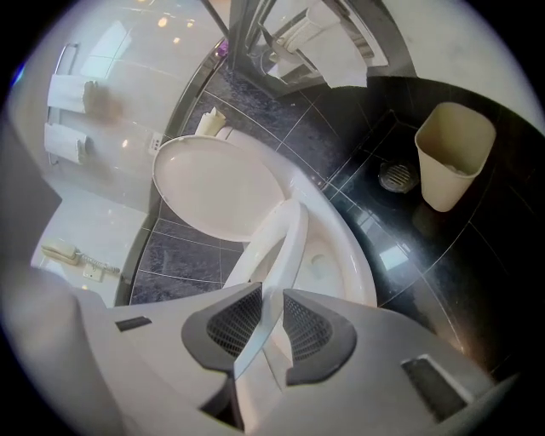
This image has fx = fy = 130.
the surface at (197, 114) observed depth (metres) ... 0.370
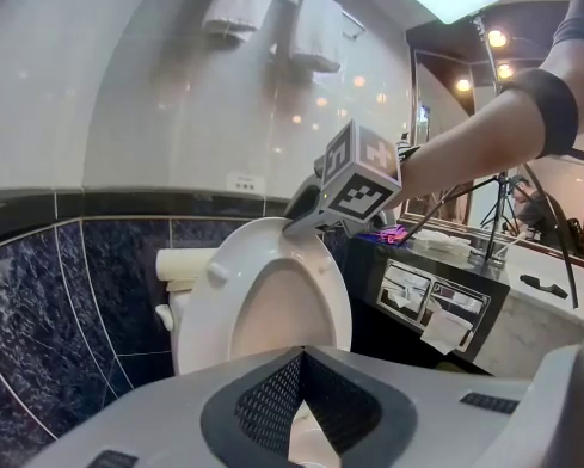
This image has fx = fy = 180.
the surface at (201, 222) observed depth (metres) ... 0.429
